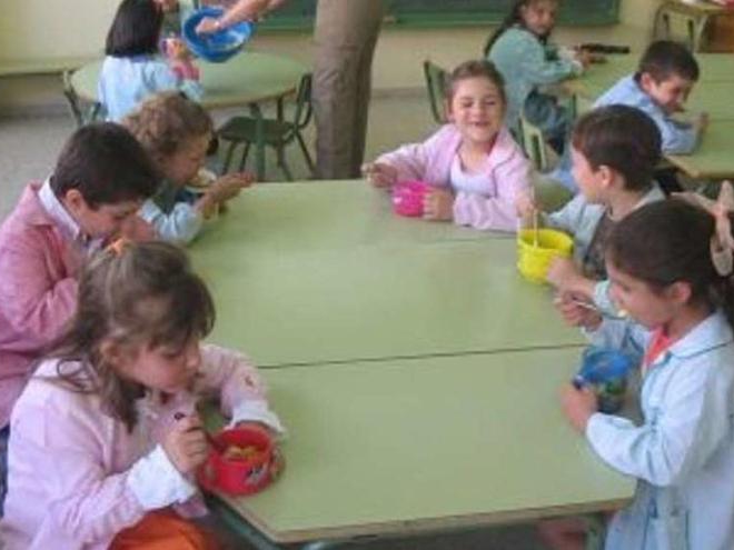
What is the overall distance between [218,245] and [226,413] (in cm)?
78

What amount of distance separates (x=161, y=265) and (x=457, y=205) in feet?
3.95

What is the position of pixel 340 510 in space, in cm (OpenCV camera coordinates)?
(-4, 35, 144)

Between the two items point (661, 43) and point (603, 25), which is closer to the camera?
point (661, 43)

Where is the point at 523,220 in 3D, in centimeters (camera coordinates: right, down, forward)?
(39, -13, 243)

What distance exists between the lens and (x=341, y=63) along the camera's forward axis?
4.29 metres

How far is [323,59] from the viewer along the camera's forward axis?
14.2ft

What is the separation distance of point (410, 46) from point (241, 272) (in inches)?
184

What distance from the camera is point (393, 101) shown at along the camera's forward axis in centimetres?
655

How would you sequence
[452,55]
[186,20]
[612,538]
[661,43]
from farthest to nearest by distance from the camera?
[452,55] → [186,20] → [661,43] → [612,538]

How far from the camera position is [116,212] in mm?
1990

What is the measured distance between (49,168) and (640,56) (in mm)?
3001

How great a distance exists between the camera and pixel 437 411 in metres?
1.70

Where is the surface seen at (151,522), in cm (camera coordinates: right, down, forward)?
(-36, 41, 162)

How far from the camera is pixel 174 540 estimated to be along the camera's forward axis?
1.61m

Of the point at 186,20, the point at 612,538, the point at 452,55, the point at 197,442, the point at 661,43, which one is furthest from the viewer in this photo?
the point at 452,55

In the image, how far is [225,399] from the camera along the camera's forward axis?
1.66 metres

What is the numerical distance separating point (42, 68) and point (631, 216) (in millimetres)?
4784

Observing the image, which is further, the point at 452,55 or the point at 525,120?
the point at 452,55

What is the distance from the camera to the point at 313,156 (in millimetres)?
5353

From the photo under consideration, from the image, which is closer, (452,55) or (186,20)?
(186,20)

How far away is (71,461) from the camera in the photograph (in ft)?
4.93

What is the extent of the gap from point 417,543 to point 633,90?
189 cm
